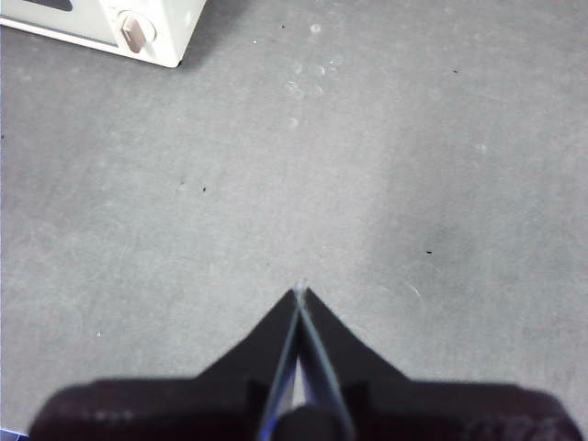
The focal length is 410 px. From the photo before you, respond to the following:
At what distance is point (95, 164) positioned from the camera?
435mm

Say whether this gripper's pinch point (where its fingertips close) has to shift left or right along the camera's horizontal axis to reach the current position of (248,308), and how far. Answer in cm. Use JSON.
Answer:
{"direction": "left", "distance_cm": 5.2}

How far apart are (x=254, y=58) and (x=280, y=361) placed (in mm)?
478

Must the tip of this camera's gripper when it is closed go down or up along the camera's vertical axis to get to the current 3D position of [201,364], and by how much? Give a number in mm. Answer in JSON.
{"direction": "down", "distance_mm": 108}

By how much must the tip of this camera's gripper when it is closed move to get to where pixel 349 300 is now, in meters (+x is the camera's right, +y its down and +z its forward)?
(0.049, 0.057, 0.286)

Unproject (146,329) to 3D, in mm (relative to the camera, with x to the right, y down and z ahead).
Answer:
(-144, 103, 388)

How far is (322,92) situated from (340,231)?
0.581 ft

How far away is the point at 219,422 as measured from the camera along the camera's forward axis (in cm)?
5.2

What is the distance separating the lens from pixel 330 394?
8.2 cm

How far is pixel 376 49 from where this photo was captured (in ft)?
1.743

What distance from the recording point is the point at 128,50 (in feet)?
1.414

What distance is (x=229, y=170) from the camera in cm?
45.2

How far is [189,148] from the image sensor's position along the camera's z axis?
45.4 cm

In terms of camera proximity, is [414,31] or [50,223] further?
[414,31]

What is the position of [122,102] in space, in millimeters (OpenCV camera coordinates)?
(-198, -130, 462)

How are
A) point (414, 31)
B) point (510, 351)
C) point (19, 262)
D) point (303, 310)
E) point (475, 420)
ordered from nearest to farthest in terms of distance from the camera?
point (475, 420) < point (303, 310) < point (19, 262) < point (510, 351) < point (414, 31)

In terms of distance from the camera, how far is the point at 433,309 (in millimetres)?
427

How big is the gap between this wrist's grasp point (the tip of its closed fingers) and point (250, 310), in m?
0.283

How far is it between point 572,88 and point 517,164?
153 mm

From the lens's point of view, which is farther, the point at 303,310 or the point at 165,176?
the point at 165,176

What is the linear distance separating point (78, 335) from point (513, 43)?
0.622m

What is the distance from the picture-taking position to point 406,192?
1.534ft

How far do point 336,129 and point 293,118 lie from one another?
2.04 inches

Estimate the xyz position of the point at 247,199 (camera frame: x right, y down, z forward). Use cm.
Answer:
(-5.8, -2.1, 44.3)

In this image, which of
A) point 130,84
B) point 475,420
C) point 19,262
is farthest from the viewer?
point 130,84

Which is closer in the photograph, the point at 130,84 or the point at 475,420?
the point at 475,420

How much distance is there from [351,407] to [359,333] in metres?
0.357
